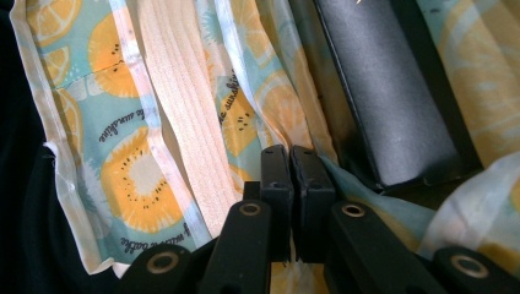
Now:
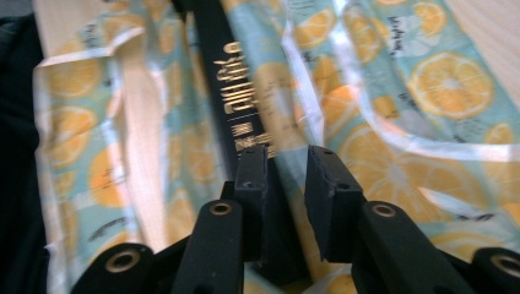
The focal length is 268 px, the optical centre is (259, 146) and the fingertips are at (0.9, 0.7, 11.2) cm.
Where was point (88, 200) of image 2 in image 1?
[94, 87]
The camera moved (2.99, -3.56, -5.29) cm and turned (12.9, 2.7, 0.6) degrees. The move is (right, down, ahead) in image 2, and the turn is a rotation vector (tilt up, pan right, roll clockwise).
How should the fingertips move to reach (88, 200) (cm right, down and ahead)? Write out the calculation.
Match in image 1: (94, 87)
Lens distortion: small
Corrected for the turn = (94, 87) rotated by (-12.9, -2.7, -0.6) degrees = (80, 149)
Disparity in y = 149 - 200 = -51 px
Pixels from centre = 149 - 146 = 3 px
Depth = (focal length * move down - pixels from centre * move ahead) / disparity = (268 * (-3.56) - 3 * (-5.29)) / (-51) = (-954.08 - (-15.87)) / (-51) = -938.21 / (-51) = 18.4 cm
Right of the camera ≈ -11.9 cm
Down from the camera ≈ 3.7 cm
Offset = (right, down, depth) - fingertips = (-11.9, 3.7, 18.4) - (0.9, 0.7, 11.2) = (-12.8, 3.0, 7.2) cm
Would closing now pinch that exact spot? no
